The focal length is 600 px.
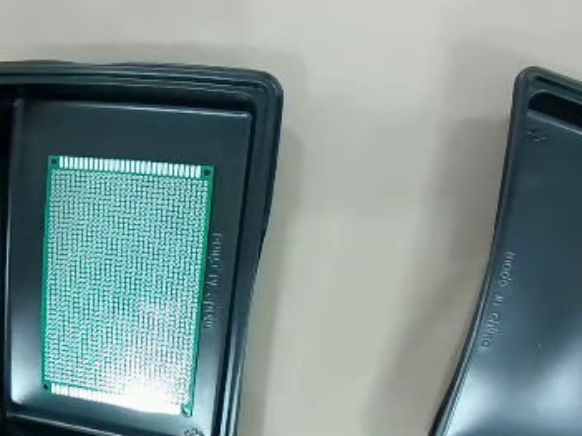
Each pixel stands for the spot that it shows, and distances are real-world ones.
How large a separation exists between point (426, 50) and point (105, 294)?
0.19 meters

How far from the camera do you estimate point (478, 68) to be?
256 mm

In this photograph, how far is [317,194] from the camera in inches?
10.33

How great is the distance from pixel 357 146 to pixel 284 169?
0.03 m

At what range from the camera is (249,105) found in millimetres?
250

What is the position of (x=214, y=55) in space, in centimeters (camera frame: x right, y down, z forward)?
(-3.2, -7.4, 26.0)

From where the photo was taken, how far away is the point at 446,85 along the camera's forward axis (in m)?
0.26

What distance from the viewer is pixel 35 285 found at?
269 millimetres

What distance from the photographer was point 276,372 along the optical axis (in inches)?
10.59

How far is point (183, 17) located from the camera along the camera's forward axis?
25.9 centimetres

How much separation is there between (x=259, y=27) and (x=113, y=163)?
3.57 inches

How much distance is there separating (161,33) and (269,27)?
49 mm

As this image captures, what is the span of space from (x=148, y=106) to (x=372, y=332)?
0.471ft

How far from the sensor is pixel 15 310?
0.27m

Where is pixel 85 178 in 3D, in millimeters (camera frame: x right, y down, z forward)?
(-95, -20, 264)

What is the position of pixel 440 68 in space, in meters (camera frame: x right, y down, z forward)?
(0.068, -0.067, 0.256)

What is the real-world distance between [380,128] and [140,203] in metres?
0.11

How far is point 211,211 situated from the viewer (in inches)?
10.36
